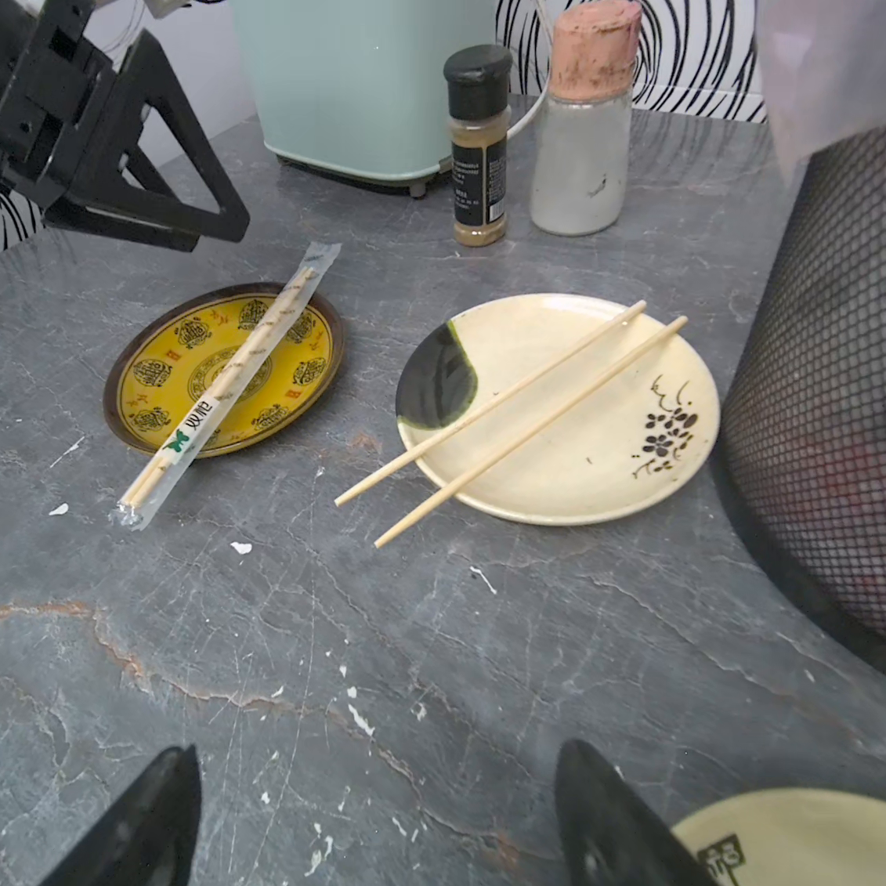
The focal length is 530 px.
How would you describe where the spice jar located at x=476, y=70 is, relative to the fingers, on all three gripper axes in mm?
56 mm to the right, 145 mm up, 309 mm forward.
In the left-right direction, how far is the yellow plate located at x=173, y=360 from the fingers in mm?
139 mm to the left.
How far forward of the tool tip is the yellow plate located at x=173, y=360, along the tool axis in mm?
284 mm.
